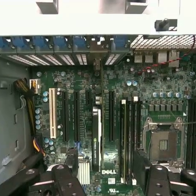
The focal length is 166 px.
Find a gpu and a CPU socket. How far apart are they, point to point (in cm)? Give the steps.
Gpu: pixel (96, 138), depth ≈ 22.6 cm
CPU socket: pixel (163, 142), depth ≈ 30.1 cm
Gap across the image ≈ 12.6 cm
Depth gap = 30.1 - 22.6 = 7.5 cm
Straight-line distance = √(gap across the image² + depth gap²) = √(12.6² + 7.5²) = 14.7 cm
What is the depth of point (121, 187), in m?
0.308
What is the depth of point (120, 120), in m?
0.296
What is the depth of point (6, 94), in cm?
21.0
